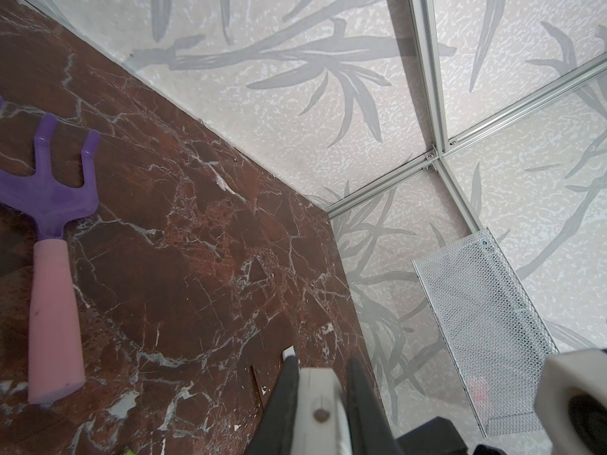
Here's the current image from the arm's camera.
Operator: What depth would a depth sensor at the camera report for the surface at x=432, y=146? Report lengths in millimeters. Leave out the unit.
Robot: 690
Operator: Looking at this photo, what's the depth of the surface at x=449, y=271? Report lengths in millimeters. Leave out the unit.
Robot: 571
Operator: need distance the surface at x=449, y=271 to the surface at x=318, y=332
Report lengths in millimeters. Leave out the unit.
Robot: 335
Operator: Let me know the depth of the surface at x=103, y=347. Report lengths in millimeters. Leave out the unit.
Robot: 220
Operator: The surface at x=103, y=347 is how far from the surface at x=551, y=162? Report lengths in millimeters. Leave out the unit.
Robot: 884
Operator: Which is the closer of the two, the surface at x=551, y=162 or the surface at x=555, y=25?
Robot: surface at x=555, y=25
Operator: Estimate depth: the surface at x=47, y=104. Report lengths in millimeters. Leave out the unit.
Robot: 263
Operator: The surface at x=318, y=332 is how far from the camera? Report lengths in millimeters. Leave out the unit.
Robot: 495
